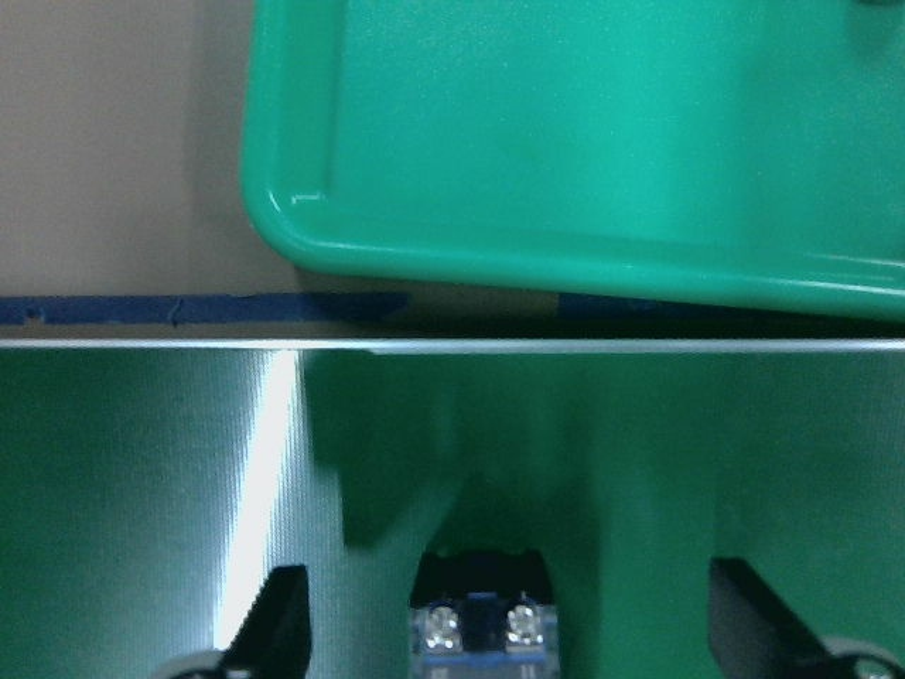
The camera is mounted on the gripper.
Input: pointing at the green tray at 680,149: required horizontal and vertical move
[A] right: 6.3cm / up: 11.4cm
[B] right: 6.3cm / down: 11.4cm
[C] left: 6.3cm / down: 11.4cm
[D] left: 6.3cm / up: 11.4cm
Output: A
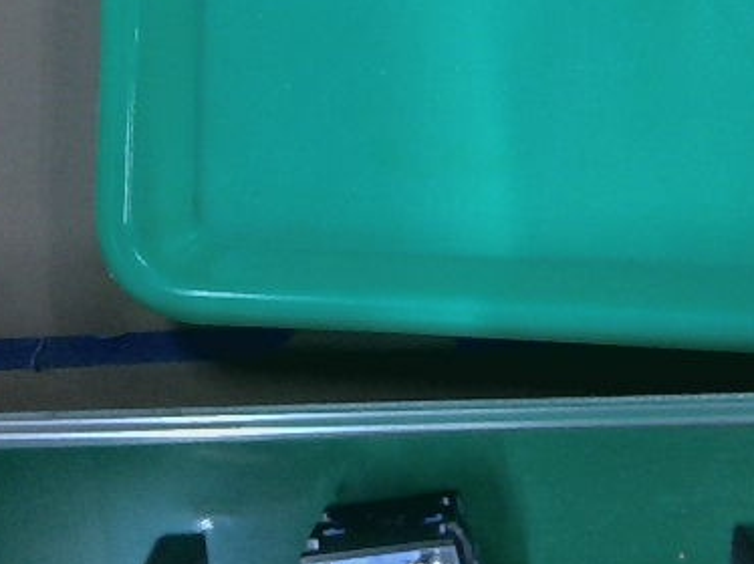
Input: pointing at the green tray at 625,39: required horizontal and vertical move
[A] right: 5.5cm / up: 9.7cm
[B] left: 5.5cm / up: 9.7cm
[C] right: 5.5cm / down: 9.7cm
[D] left: 5.5cm / down: 9.7cm
Output: A
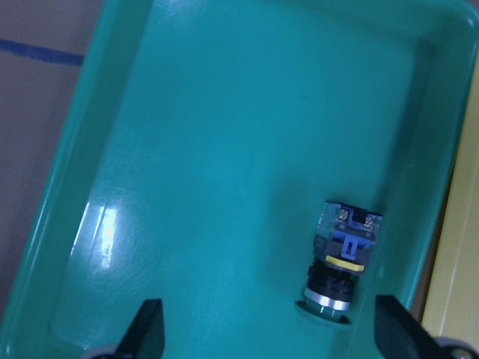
Input: pointing at the green tray at 223,116: required horizontal and vertical move
[A] right: 2.5cm / down: 9.3cm
[B] right: 2.5cm / up: 9.3cm
[C] left: 2.5cm / up: 9.3cm
[D] left: 2.5cm / down: 9.3cm
Output: C
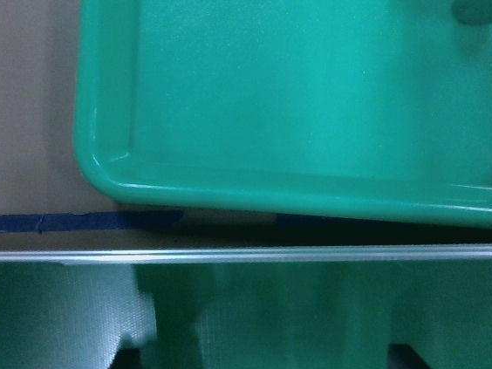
Input: pointing at the green tray at 348,108: required horizontal and vertical move
[A] left: 5.0cm / down: 10.4cm
[B] right: 5.0cm / down: 10.4cm
[C] right: 5.0cm / up: 10.4cm
[D] left: 5.0cm / up: 10.4cm
Output: C
